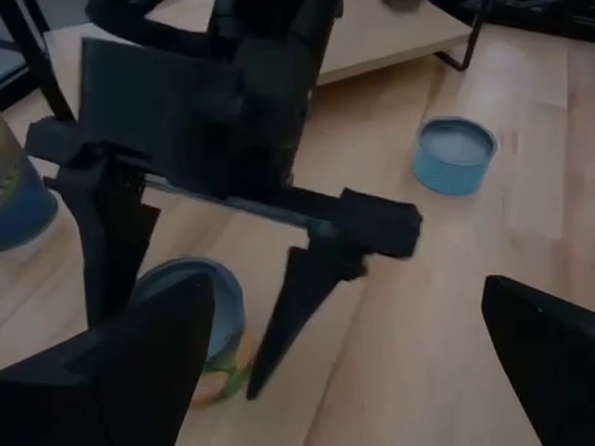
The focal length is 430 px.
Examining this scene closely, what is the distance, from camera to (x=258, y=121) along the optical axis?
0.157 meters

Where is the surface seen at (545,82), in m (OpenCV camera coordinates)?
(0.275, -0.156, 0.457)

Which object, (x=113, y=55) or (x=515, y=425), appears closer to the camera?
(x=113, y=55)

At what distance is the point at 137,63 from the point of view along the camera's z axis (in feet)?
0.431

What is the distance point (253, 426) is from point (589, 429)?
194 millimetres

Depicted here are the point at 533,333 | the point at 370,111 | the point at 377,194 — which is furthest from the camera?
the point at 370,111

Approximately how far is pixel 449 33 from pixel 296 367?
0.371 metres

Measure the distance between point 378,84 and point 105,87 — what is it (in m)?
0.361

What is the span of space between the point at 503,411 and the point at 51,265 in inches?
12.12

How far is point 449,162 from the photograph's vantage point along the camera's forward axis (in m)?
0.326

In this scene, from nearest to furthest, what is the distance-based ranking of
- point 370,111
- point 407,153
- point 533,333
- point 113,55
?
point 533,333
point 113,55
point 407,153
point 370,111

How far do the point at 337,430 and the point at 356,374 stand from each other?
1.33 inches

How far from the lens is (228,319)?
21.2 centimetres

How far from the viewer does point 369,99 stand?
17.08 inches

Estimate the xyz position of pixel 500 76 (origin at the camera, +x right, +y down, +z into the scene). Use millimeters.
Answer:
(227, -163, 464)

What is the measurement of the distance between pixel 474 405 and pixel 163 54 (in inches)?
9.30

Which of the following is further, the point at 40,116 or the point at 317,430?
the point at 40,116

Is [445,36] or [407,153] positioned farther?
[445,36]

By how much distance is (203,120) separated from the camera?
13.8 cm

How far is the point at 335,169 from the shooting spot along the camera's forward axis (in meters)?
0.366

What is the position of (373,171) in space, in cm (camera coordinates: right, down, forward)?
(6.5, -4.4, 36.4)

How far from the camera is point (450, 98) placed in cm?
43.7

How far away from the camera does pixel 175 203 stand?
0.342 meters
